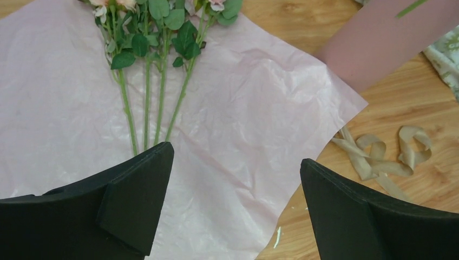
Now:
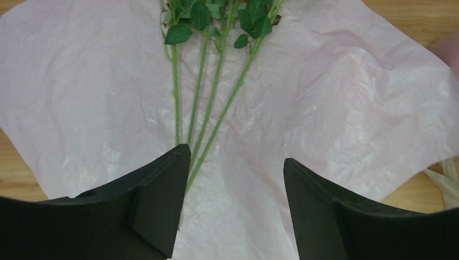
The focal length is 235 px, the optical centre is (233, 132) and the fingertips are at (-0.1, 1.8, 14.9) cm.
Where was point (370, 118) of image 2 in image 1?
[287, 108]
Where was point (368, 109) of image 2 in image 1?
[284, 101]
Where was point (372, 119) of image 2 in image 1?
[288, 108]
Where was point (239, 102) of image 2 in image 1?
[184, 110]
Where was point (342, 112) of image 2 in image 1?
[266, 106]
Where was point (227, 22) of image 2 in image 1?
[163, 49]
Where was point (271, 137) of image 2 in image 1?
[216, 134]
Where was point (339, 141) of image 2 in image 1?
[269, 129]
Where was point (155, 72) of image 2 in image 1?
[104, 96]
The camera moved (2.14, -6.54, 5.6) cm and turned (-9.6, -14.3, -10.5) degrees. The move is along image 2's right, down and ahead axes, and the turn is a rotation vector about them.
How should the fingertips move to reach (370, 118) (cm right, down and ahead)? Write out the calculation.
In image 1: (287, 108)
Lens distortion: small
Without the rotation = (287, 108) rotated by (9.6, 14.3, 10.5) degrees = (365, 80)
Parallax in y = 80 − 118 = -38 px
Pixels from centre = 80 − 132 = -52 px
Depth = (focal length × move down − pixels from centre × move ahead) ÷ parallax = (235 × (-6.54) − (-52) × 5.6) ÷ (-38) = (-1536.9 − (-291.2)) ÷ (-38) = -1245.7 ÷ (-38) = 32.8 cm
Right of the camera ≈ 19.3 cm
Down from the camera ≈ -1.9 cm
From the fingertips = (right, down, depth) − fingertips = (19.3, -1.9, 32.8) − (-0.1, 1.8, 14.9) = (19.4, -3.7, 17.9) cm
Between the fingers? no
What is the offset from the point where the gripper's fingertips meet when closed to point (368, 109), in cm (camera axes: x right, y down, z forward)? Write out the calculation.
In image 1: (284, 101)
Lens distortion: small
Without the rotation = (284, 101) rotated by (9.6, 14.3, 10.5) degrees = (363, 72)
Parallax in y = 72 − 109 = -37 px
Pixels from centre = 72 − 132 = -60 px
Depth = (focal length × move down − pixels from centre × move ahead) ÷ parallax = (235 × (-6.54) − (-60) × 5.6) ÷ (-37) = (-1536.9 − (-336)) ÷ (-37) = -1200.9 ÷ (-37) = 32.5 cm
Right of the camera ≈ 18.9 cm
Down from the camera ≈ -3.2 cm
From the fingertips = (right, down, depth) − fingertips = (18.9, -3.2, 32.5) − (-0.1, 1.8, 14.9) = (19.0, -5.0, 17.6) cm
Between the fingers? no
